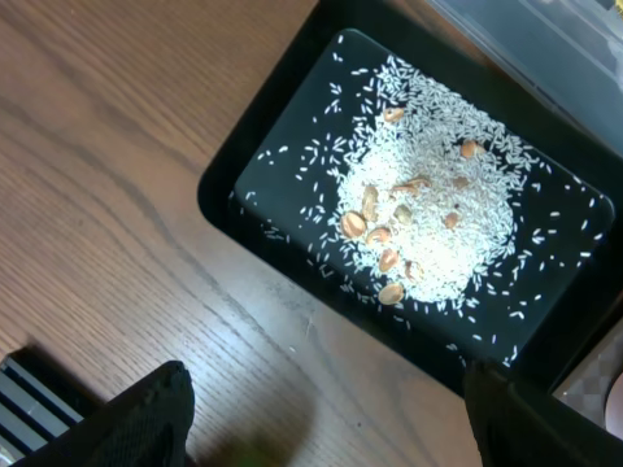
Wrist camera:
Give an estimate of the distance between pixel [304, 143] and pixel [396, 68]. [cm] ~8.8 centimeters
Along the viewing direction, how far away is pixel [401, 271]? [cm] ~31.2 centimeters
From this vantage point, how far off is pixel [580, 210]? [cm] ~30.1 centimeters
What is the distance between the camera and pixel [396, 68]? [cm] ~31.1 centimeters
how far pixel [378, 432] from pixel [96, 225]
[cm] ~27.4 centimeters
